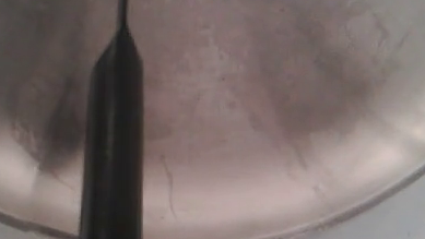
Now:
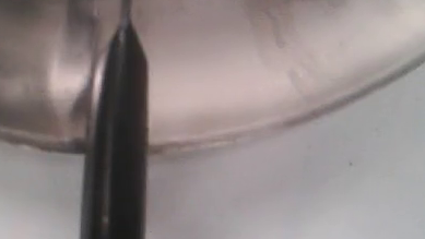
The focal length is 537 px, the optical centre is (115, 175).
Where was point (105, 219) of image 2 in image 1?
moved
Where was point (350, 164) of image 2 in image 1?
out of view
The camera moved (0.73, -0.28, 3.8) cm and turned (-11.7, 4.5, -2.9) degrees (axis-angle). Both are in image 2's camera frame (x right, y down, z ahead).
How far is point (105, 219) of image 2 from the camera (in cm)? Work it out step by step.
Same point in image 1: it moved, so can't triangulate
Depth: about 11.4 cm
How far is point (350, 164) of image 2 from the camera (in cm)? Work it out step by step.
Same point in image 1: out of view, so can't triangulate
Depth: about 15.9 cm
